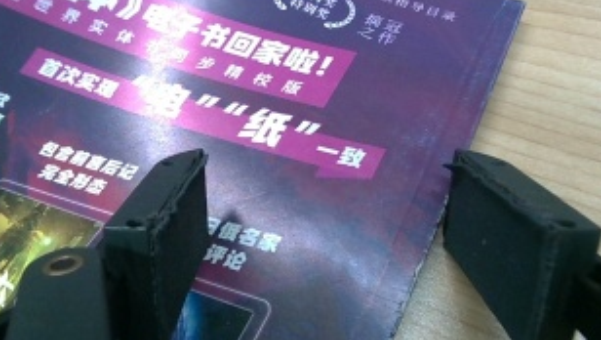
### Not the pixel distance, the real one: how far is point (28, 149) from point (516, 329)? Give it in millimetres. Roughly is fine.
129 millimetres

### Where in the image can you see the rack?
I can't spot any rack.

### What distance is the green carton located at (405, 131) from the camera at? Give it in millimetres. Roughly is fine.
I can't answer that: there isn't a green carton in the photo.

